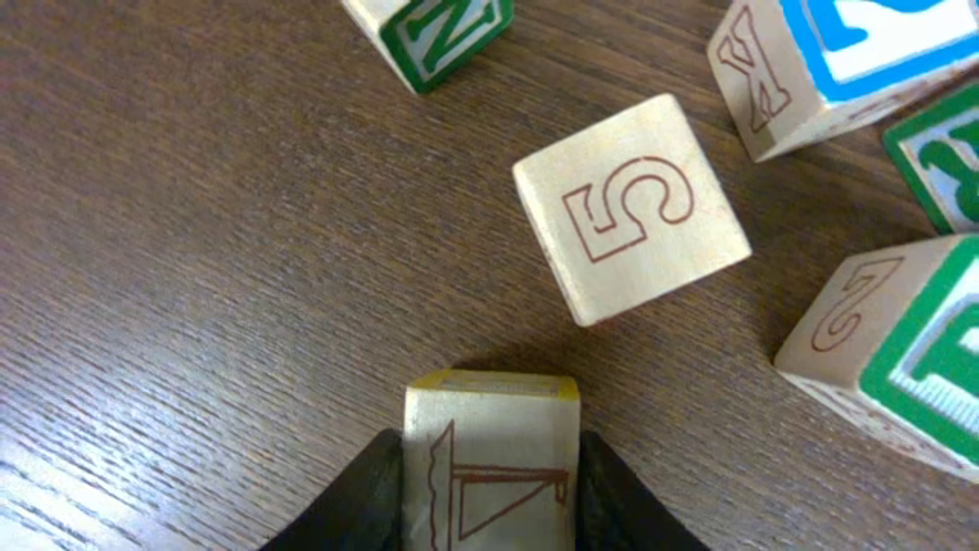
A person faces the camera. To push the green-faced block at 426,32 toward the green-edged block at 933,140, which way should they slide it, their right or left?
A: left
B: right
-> A
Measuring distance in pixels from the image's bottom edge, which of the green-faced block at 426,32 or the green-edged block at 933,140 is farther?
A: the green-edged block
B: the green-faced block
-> B
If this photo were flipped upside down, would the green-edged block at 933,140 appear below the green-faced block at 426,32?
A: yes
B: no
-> B
